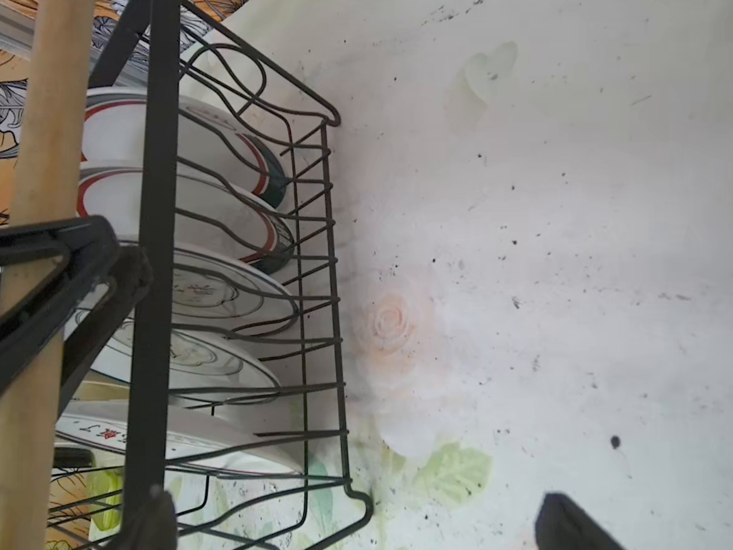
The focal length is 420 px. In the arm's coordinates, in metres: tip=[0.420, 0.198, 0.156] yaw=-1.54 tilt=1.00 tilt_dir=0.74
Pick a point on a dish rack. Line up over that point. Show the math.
Dish rack: at (301, 341)
Going straight down, the gripper lands at: (572, 446)
Gap right in the image ≈ -0.188 m
Gap up in the image ≈ 0.056 m
Image right, in the arm's axes = (cos(yaw), sin(yaw)) = (cos(-1.54), sin(-1.54)) = (0.031, -1.000)
Image up, in the arm's axes = (-sin(yaw), cos(yaw)) = (1.000, 0.031)
Move = gap right · image right + gap up · image up = -0.188 · (0.031, -1.000) + 0.056 · (1.000, 0.031) = (0.050, 0.190) m
New position = tip + move = (0.420, 0.198) + (0.050, 0.190) = (0.470, 0.388) m
Distance to move = √(0.050² + 0.190²) = 0.196 m
Already lined up (within 0.02 m)? 0.196 ≥ 0.02, so no
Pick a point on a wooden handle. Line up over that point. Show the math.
Wooden handle: at (14, 461)
Going straight down, the gripper lands at: (572, 446)
Gap right in the image ≈ -0.092 m
Gap up in the image ≈ 0.007 m (as if seen from straight overhead; perspective puts the point's pixel below the landing spot)
Image right, in the arm's axes = (cos(yaw), sin(yaw)) = (cos(-1.54), sin(-1.54)) = (0.031, -1.000)
Image up, in the arm's axes = (-sin(yaw), cos(yaw)) = (1.000, 0.031)
Move = gap right · image right + gap up · image up = -0.092 · (0.031, -1.000) + 0.007 · (1.000, 0.031) = (0.004, 0.092) m
New position = tip + move = (0.420, 0.198) + (0.004, 0.092) = (0.424, 0.290) m
Distance to move = √(0.004² + 0.092²) = 0.092 m
Already lined up (within 0.02 m)? 0.092 ≥ 0.02, so no
